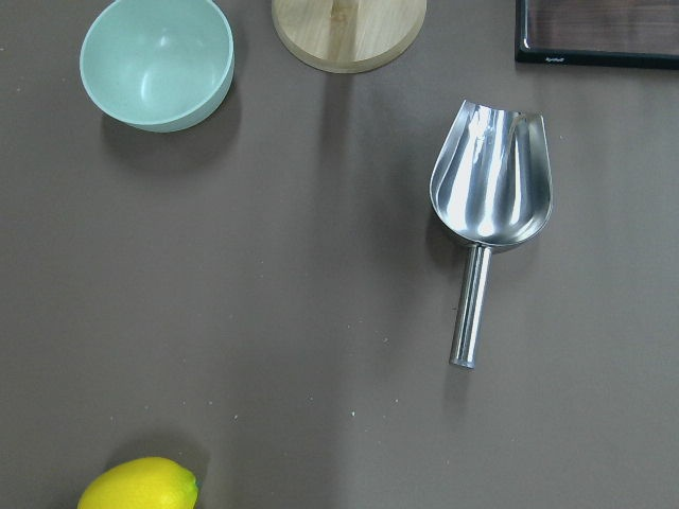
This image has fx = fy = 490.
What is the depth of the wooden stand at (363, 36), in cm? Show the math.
Physical span ~ 12.9 cm
Edges: (279, 36), (415, 36)
Span in the image = 415 - 279 = 136 px
Distance = focal length * physical span / span in the image = 490 * 12.9 / 136 = 46.5 cm
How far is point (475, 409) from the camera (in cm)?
39.5
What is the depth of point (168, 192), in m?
0.451
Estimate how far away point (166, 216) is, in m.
0.446
